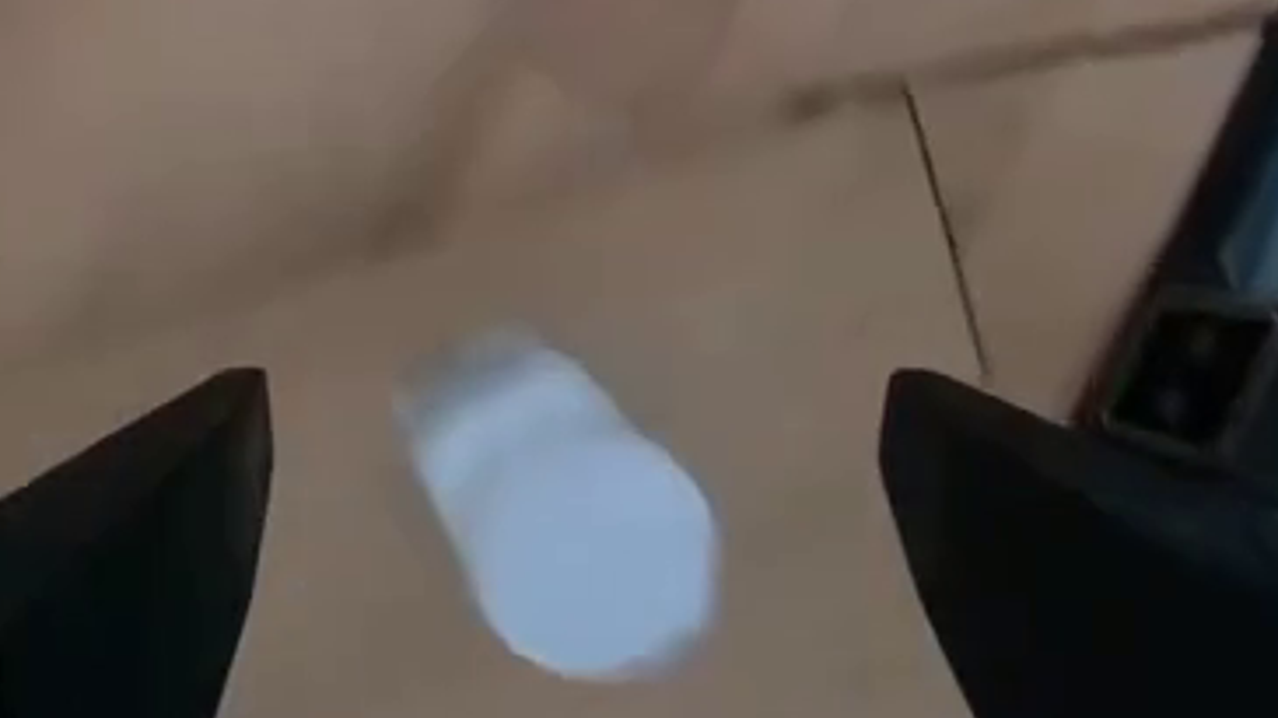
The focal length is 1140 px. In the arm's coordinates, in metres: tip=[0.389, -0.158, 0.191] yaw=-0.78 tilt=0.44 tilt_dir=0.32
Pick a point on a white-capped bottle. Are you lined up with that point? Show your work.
White-capped bottle: pixel (565, 516)
Going straight down, the gripper lands at: (393, 340)
Gap right in the image: about 0.015 m
Gap up in the image: about -0.023 m
Image right, in the arm's axes = (cos(yaw), sin(yaw)) = (cos(-0.78), sin(-0.78)) = (0.711, -0.703)
Image up, in the arm's axes = (-sin(yaw), cos(yaw)) = (0.703, 0.711)
Move = gap right * image right + gap up * image up = 0.015 * (0.711, -0.703) + (-0.023) * (0.703, 0.711) = (-0.006, -0.027) m
Target = tip + move = (0.389, -0.158) + (-0.006, -0.027) = (0.383, -0.185) m
Length of the move = sqrt((-0.006)^2 + (-0.027)^2) = 0.028 m
Lined up (within 0.02 m)? 0.028 >= 0.02, so no
